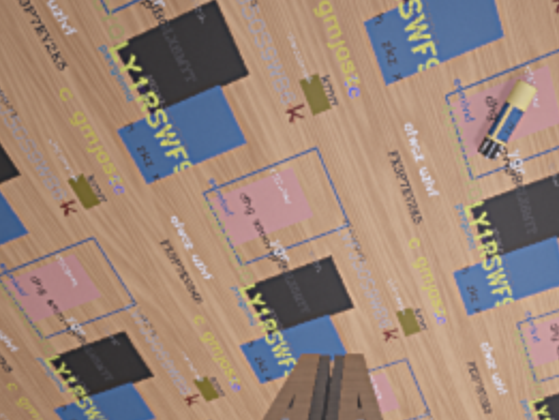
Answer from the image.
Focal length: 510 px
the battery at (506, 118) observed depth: 31.8 cm.
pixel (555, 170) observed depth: 33.2 cm.
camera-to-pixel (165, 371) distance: 43.6 cm.
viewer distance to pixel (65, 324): 43.9 cm.
